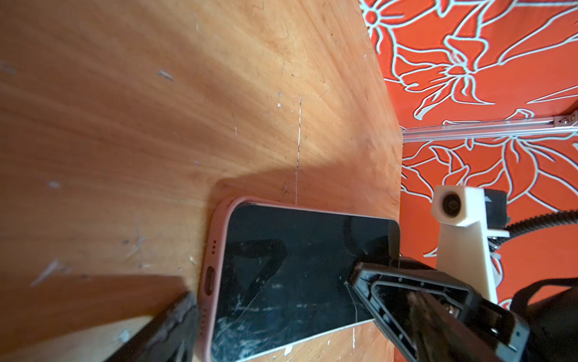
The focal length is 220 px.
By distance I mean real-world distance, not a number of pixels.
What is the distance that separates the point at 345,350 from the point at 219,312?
0.771 ft

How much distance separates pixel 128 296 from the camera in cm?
8.2

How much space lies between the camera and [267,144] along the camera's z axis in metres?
0.141

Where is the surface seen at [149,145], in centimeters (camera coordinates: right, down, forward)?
(-5.3, -1.3, 8.6)

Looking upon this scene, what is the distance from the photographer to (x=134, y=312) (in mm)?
83

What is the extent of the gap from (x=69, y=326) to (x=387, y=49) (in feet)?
1.625

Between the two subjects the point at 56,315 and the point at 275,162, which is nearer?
the point at 56,315

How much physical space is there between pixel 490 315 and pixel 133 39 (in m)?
0.243

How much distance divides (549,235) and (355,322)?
678 millimetres

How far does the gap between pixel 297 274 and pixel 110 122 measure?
0.108 metres

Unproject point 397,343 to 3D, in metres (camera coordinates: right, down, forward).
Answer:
(0.074, 0.104, 0.146)

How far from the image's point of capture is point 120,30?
7.8 centimetres

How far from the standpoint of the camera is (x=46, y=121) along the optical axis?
6.5cm

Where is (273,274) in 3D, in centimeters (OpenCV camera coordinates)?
(-0.8, 4.7, 11.9)

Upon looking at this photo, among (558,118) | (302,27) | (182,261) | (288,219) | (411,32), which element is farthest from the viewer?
(558,118)

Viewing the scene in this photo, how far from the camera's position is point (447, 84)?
0.463m

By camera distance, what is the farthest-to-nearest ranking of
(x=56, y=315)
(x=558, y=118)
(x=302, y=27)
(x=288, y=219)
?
1. (x=558, y=118)
2. (x=302, y=27)
3. (x=288, y=219)
4. (x=56, y=315)

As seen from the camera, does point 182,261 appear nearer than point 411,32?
Yes

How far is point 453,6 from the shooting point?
30.4cm

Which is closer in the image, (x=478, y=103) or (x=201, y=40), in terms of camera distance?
(x=201, y=40)

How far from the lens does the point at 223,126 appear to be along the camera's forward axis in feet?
0.371

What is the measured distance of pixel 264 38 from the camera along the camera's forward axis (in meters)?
0.136

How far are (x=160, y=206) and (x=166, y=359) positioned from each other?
5.2 cm
